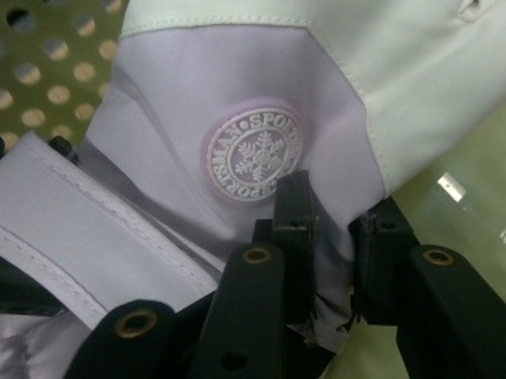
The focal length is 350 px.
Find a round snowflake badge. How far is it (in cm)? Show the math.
Pixel: (253, 155)
Opposite edges: (217, 188), (293, 112)
Size in the image = sqrt((293 - 217)**2 + (188 - 112)**2) = 107 px
Physical size ~ 2.6 cm
Distance = focal length * physical size / size in the image = 350 * 2.6 / 107 = 8.5 cm
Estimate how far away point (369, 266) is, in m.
0.078
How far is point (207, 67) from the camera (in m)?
0.079
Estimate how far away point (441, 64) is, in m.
0.075
